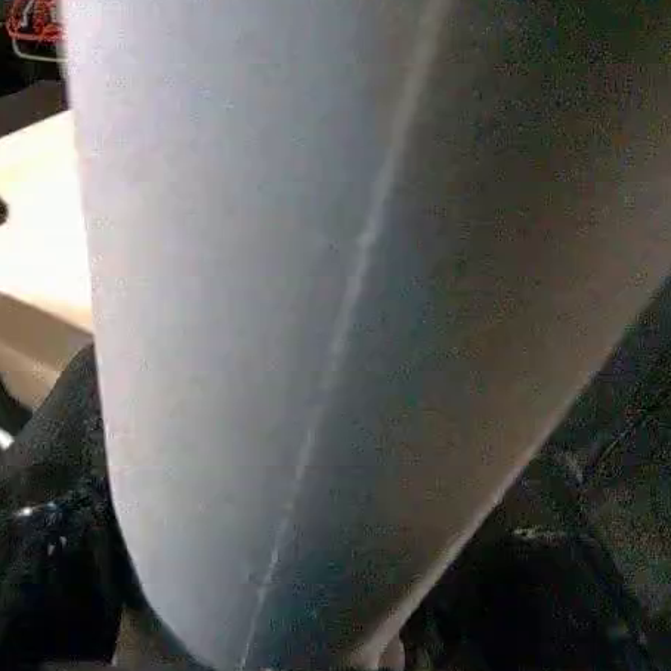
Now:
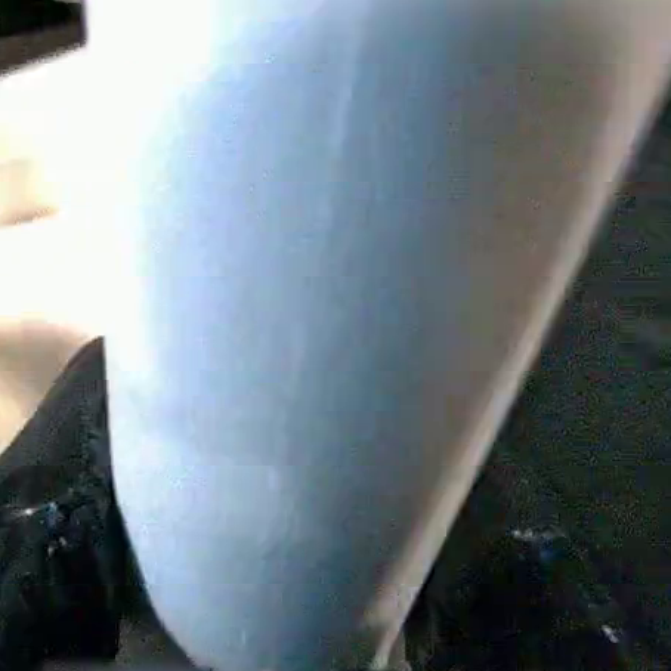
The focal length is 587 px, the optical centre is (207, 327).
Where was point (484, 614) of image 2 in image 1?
on the gripper
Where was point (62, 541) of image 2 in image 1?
on the gripper
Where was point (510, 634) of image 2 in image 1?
on the gripper
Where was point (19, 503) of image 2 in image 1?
on the gripper
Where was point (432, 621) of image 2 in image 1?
on the gripper
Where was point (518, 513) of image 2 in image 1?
on the gripper
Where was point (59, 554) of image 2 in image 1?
on the gripper
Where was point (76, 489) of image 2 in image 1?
on the gripper
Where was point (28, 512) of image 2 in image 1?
on the gripper
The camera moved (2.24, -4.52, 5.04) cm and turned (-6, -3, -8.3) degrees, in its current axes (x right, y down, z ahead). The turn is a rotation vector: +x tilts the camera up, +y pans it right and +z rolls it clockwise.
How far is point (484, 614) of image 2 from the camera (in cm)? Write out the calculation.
Same point in image 1: it moves with the camera, so can't triangulate
Depth: about 6.7 cm
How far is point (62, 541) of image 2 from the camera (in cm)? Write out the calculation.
Same point in image 1: it moves with the camera, so can't triangulate
Depth: about 6.6 cm
